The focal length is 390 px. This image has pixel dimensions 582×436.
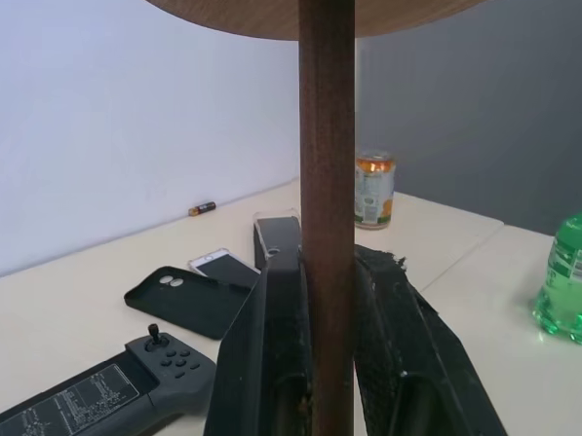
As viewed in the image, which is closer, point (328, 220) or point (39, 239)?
point (328, 220)

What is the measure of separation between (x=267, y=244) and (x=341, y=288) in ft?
1.51

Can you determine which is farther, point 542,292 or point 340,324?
point 542,292

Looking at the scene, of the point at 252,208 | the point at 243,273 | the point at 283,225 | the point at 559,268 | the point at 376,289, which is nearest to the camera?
the point at 376,289

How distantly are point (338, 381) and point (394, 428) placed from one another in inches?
1.07

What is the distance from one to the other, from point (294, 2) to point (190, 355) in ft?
0.95

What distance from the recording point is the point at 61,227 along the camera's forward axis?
1.801 ft

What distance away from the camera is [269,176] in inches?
31.16

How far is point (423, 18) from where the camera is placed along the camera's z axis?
0.12 metres

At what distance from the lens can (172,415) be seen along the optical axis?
0.30m

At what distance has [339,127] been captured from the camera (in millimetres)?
83

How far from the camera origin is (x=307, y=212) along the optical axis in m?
0.09

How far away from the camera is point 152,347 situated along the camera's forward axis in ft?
1.09

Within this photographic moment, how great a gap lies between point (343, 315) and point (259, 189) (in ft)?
2.32

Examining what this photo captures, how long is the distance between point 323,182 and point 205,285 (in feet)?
1.35

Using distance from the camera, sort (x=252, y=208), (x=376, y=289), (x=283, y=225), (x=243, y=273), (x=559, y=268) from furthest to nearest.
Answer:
(x=252, y=208), (x=283, y=225), (x=243, y=273), (x=559, y=268), (x=376, y=289)

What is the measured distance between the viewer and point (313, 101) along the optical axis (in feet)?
0.28

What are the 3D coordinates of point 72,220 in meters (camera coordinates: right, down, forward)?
(-0.319, 0.004, 0.557)

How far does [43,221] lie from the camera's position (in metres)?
0.53

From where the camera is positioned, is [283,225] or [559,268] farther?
[283,225]

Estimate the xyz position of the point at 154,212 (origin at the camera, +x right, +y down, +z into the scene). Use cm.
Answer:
(-22.8, -0.9, 64.2)

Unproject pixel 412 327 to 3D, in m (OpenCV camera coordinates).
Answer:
(0.020, 0.018, 0.064)

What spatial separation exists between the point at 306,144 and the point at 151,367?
28.6cm
